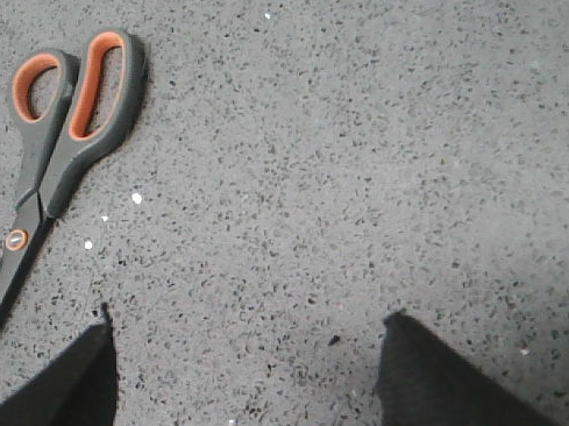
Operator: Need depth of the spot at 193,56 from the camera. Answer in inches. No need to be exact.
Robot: 11 inches or so.
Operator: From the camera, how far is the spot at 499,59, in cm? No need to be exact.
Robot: Looks like 25 centimeters.
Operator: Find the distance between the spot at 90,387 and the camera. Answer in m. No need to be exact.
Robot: 0.09 meters from the camera.
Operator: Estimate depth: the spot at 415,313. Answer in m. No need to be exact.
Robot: Close to 0.22 meters.
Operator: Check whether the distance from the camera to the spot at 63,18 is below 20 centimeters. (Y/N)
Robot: N
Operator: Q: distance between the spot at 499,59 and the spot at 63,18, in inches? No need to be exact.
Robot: Around 9 inches.
